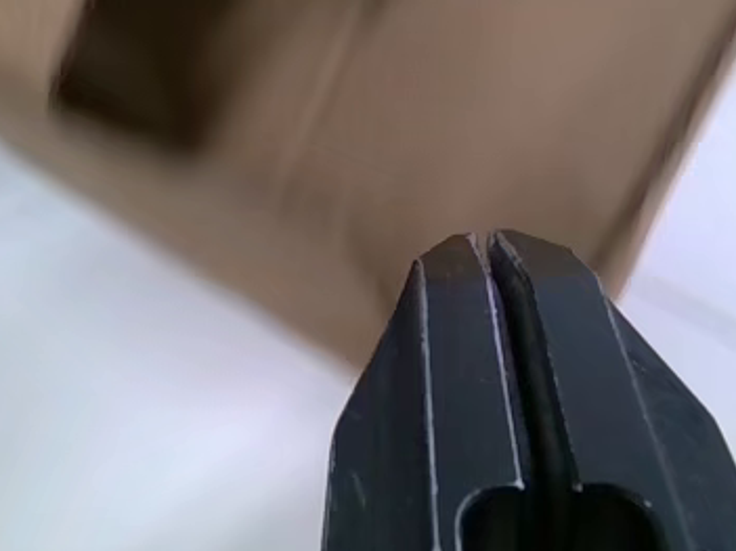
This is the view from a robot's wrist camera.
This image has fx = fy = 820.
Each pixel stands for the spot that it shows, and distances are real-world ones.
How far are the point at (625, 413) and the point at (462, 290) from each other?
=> 2 centimetres
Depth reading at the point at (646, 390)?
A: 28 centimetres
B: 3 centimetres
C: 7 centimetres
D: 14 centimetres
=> C: 7 centimetres
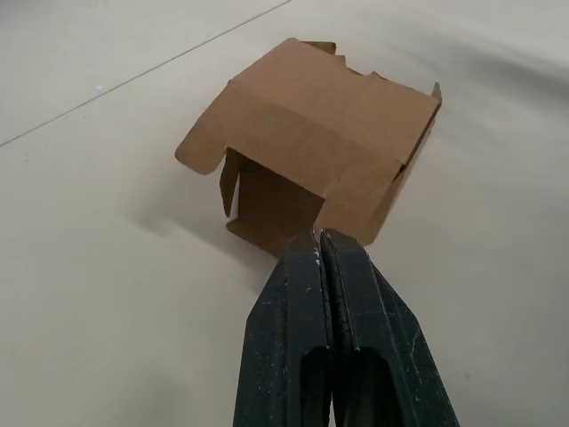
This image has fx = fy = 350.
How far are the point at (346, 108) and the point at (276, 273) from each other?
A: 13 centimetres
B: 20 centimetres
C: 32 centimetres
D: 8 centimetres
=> A: 13 centimetres
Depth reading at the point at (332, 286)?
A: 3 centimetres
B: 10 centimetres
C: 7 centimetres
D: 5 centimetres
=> C: 7 centimetres
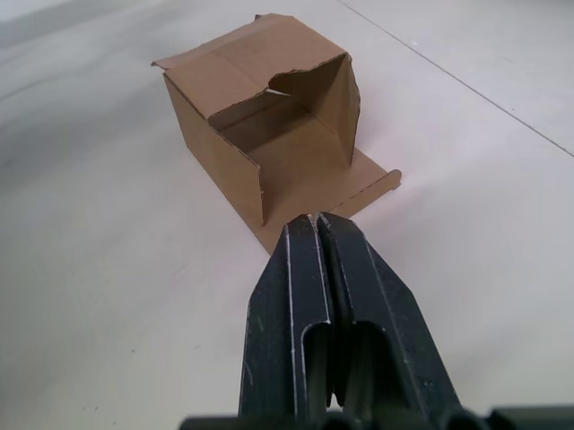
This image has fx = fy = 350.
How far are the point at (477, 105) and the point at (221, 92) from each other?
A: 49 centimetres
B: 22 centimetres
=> B: 22 centimetres
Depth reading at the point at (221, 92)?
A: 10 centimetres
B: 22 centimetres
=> B: 22 centimetres
